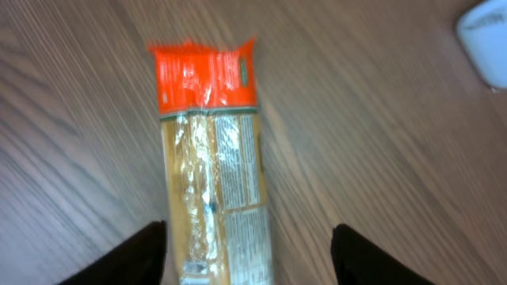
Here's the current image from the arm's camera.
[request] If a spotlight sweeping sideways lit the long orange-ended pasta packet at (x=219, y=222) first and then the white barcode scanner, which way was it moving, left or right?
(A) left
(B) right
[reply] B
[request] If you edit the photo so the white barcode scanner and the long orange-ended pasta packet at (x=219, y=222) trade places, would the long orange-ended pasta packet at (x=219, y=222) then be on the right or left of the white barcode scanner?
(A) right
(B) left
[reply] A
